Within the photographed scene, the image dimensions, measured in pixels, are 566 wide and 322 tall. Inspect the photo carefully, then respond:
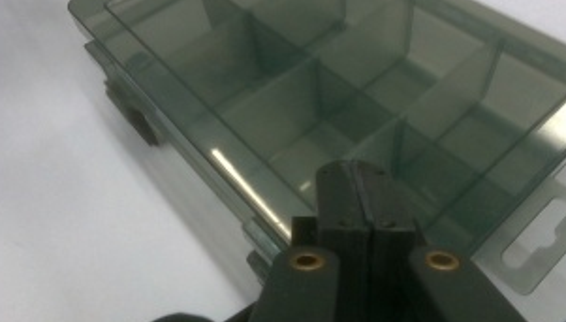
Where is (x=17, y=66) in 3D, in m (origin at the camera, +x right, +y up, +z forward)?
(-0.167, 0.059, 0.269)

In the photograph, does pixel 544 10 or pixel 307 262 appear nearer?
pixel 307 262

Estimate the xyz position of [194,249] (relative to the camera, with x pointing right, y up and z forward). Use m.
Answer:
(-0.038, -0.038, 0.178)

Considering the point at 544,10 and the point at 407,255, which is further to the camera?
the point at 544,10

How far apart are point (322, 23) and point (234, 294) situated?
0.154 meters

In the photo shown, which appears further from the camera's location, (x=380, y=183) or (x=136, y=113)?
(x=136, y=113)

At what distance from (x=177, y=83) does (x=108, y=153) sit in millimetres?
66

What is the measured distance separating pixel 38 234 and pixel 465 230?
0.185 meters

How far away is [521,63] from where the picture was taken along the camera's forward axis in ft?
0.519

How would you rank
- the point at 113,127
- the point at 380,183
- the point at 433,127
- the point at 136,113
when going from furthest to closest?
1. the point at 113,127
2. the point at 136,113
3. the point at 433,127
4. the point at 380,183

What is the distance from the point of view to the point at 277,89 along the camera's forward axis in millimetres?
171

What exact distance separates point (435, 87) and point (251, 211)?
0.084 meters

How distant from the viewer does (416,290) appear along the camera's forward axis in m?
0.067

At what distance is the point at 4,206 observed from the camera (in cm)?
20.8

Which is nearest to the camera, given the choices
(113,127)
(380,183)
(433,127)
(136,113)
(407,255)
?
(407,255)

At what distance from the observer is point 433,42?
0.643ft

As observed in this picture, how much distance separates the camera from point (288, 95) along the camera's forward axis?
0.583ft

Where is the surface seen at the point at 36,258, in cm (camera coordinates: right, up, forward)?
(-10.9, -4.4, 18.8)

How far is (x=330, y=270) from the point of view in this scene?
69mm

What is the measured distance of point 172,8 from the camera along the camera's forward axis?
226 millimetres

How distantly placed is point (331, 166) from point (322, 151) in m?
0.083

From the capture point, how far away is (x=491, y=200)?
0.126 m
